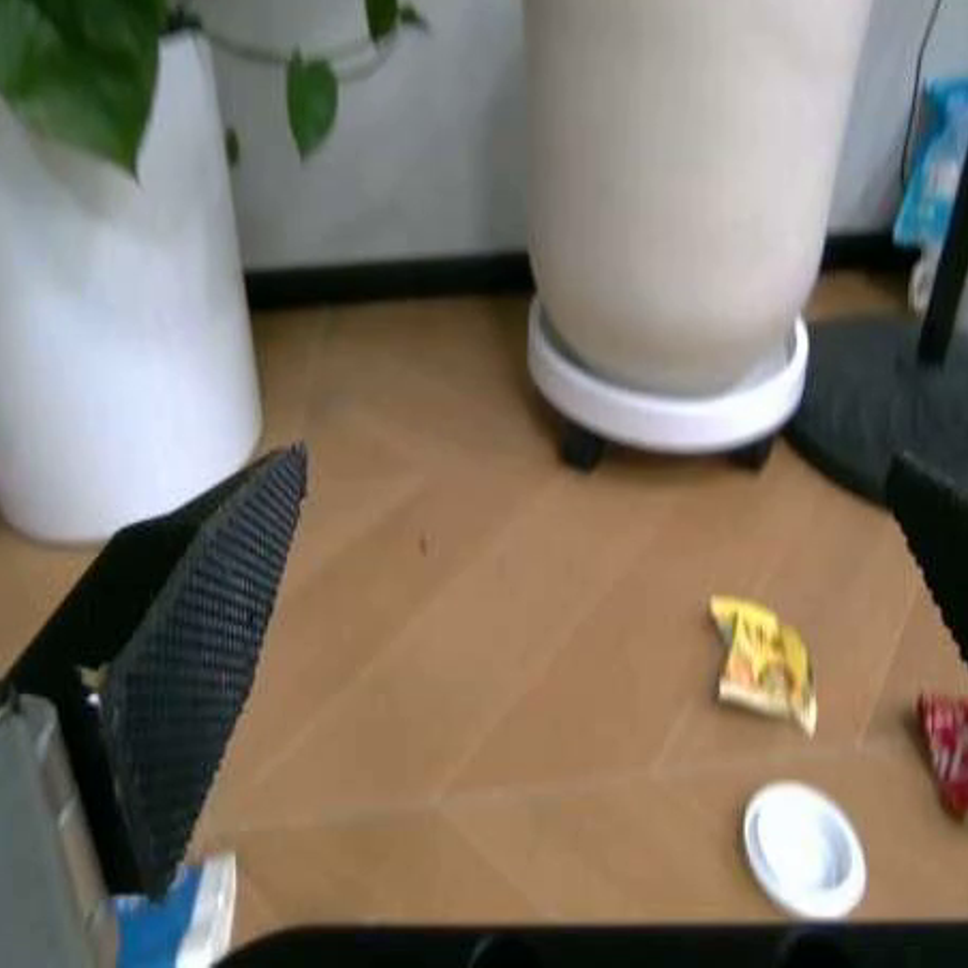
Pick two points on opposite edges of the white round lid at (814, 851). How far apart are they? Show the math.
Real size ~ 9.6 cm
Edges: (746, 851), (864, 851)
Size in the image = 864 - 746 = 118 px
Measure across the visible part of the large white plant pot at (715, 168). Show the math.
Real size ~ 34.7 cm
Edges: (530, 168), (834, 168)
Size in the image = 834 - 530 = 304 px
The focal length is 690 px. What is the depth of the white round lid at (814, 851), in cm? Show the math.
Depth = focal length * real size / size in the image = 690 * 9.6 / 118 = 56.1 cm
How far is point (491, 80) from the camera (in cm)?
116.5
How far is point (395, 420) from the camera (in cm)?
102.0
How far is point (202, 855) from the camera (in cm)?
57.7
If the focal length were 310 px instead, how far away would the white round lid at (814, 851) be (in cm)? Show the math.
Depth = focal length * real size / size in the image = 310 * 9.6 / 118 = 25.2 cm
